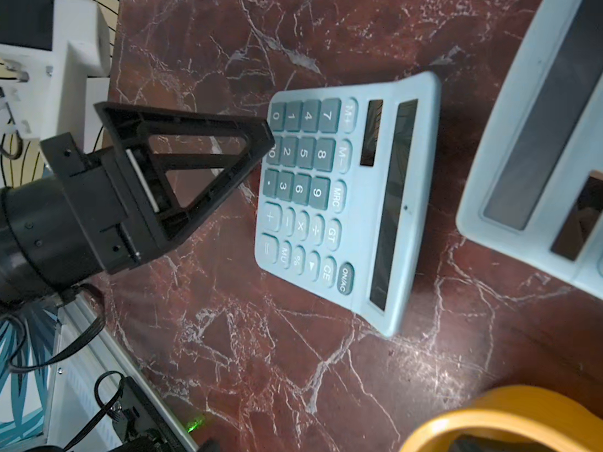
Query: I'm wondering how far the spot at column 59, row 283 is from the spot at column 596, row 159. Report lengths in mm.
Result: About 261 mm.
Query: need distance the spot at column 356, row 359 to the spot at column 81, row 218
Report lengths in mm.
Result: About 173 mm.
Query: What's the additional depth of the spot at column 59, row 283 compared with the spot at column 81, row 218? Report lengths in mm.
Result: About 29 mm.
Query: Work out how far the spot at column 180, row 235 is from the camera's viewpoint. Report lengths in mm.
Result: About 183 mm.
Query: What's the z-distance of the spot at column 256, row 316 from the camera? Report lengths in mm.
Result: About 306 mm.
Query: I'd like to know the distance between the spot at column 256, row 316 and the spot at column 230, row 451. Report lengths in mm.
Result: About 125 mm.
Query: What is the distance between the camera and the spot at column 596, row 159? Report lengths in mm.
Result: About 137 mm.
Query: What depth would a depth sensor at the camera report for the spot at column 356, row 359? Report lengths in mm.
Result: About 242 mm.
